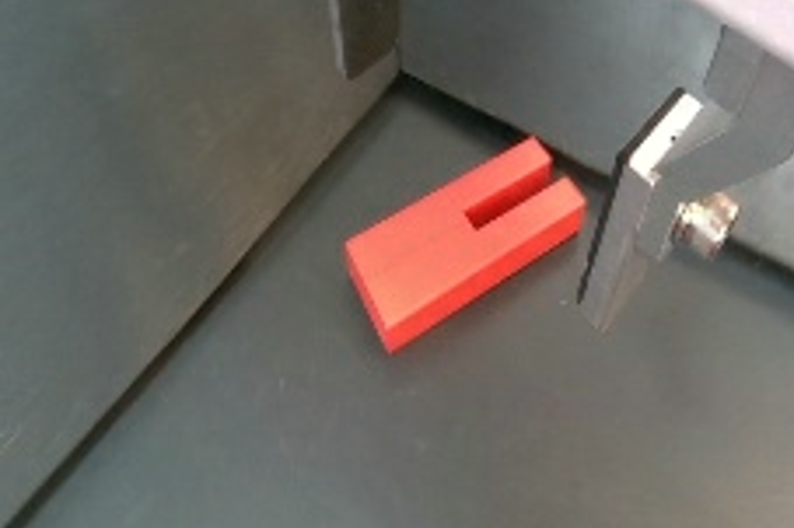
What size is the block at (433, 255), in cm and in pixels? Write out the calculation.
Actual size ~ 10.1 cm
Edges: (364, 301), (548, 180)
Apparent size = sqrt((548 - 364)**2 + (301 - 180)**2) = 220 px
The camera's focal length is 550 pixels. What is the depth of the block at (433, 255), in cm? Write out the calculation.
Distance = focal length * actual size / apparent size = 550 * 10.1 / 220 = 25.2 cm
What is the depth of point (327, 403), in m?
0.212
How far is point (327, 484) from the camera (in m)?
0.197
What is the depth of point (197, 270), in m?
0.226
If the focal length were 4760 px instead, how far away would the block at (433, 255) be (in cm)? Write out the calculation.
Distance = focal length * actual size / apparent size = 4760 * 10.1 / 220 = 218.5 cm
